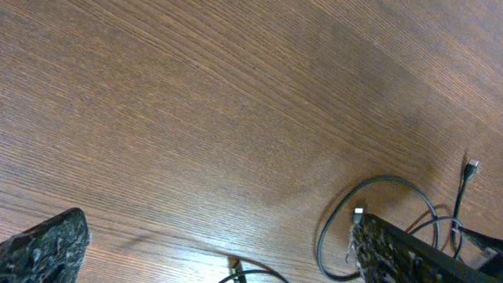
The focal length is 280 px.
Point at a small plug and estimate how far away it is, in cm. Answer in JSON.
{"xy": [471, 168], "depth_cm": 35.2}
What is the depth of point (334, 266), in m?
0.32
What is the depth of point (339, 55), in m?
0.28
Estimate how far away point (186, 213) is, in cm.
26.0
